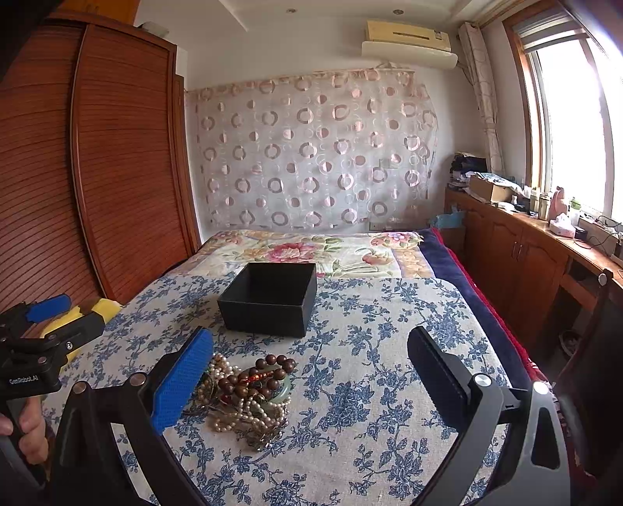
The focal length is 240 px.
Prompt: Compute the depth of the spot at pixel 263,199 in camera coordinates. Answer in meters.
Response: 2.210 m.

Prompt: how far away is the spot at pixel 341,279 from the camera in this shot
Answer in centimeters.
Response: 47.2 cm.

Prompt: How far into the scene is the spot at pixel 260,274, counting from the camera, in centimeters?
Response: 43.4 cm.

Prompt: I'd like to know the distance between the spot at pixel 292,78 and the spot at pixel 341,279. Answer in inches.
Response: 82.9 in.

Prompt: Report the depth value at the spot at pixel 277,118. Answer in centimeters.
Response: 186.8 cm.

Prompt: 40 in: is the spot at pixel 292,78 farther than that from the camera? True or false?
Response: True.

